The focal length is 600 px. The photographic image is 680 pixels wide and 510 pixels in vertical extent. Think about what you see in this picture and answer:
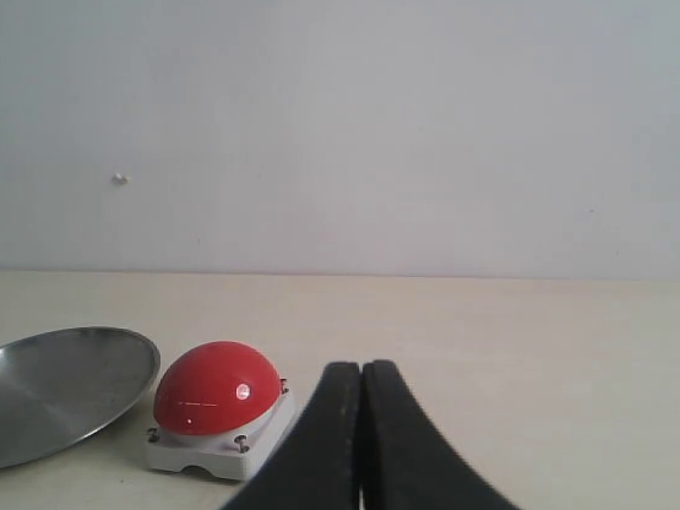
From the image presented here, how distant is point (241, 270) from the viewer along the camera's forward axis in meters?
0.768

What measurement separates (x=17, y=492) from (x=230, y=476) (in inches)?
6.01

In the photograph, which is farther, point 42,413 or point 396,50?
point 396,50

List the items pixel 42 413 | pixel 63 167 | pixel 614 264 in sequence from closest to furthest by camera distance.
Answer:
pixel 42 413
pixel 614 264
pixel 63 167

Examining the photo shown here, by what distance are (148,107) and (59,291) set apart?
0.254 m

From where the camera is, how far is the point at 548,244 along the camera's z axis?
0.674 m

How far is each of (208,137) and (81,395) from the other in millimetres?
314

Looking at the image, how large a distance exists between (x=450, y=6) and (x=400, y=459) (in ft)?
1.923

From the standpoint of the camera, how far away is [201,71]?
2.198ft

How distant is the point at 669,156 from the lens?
609 mm

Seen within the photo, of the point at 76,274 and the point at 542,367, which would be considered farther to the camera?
the point at 76,274

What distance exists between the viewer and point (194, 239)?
76.3 cm

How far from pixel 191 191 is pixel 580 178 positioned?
44.6cm

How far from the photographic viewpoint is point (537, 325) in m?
0.591

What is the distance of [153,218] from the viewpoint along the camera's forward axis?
2.500 feet

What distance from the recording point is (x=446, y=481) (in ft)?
0.250

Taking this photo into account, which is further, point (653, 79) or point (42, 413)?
point (653, 79)

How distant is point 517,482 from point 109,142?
58.4 centimetres

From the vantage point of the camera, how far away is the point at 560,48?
0.587 metres

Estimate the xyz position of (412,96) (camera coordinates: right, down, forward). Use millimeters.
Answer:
(77, -168, 635)

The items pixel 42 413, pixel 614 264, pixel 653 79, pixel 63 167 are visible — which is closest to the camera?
pixel 42 413

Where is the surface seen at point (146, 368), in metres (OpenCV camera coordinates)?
(-0.170, 0.100, 0.543)

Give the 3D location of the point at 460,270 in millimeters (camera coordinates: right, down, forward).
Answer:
(141, 18, 708)
